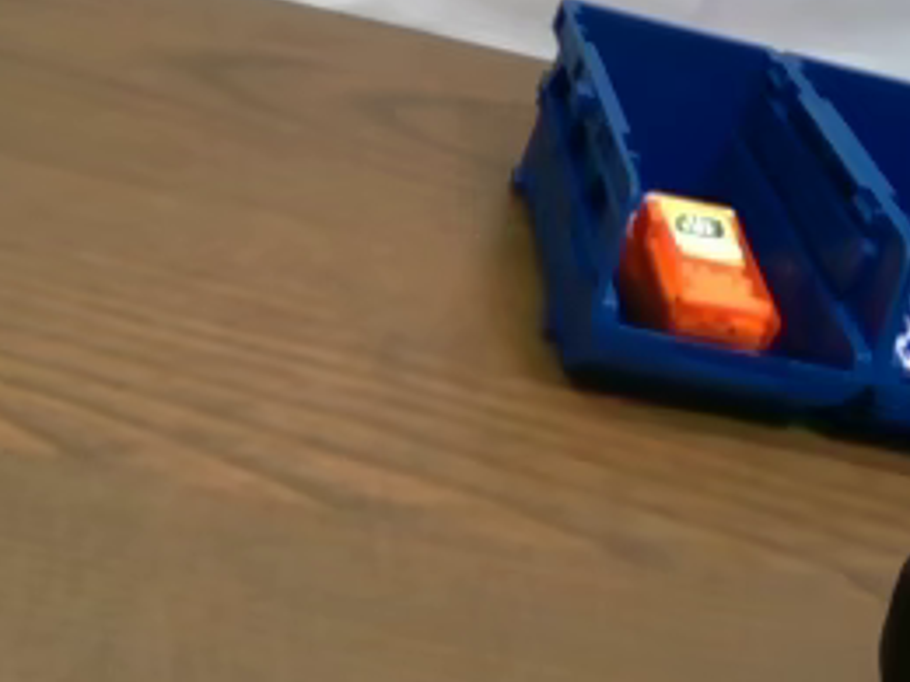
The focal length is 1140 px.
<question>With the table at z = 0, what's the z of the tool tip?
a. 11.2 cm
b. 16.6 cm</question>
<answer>b</answer>
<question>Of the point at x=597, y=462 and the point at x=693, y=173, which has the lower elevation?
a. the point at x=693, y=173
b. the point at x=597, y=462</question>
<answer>b</answer>
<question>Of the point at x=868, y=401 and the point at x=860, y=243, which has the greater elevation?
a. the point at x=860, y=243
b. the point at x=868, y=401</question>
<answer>a</answer>
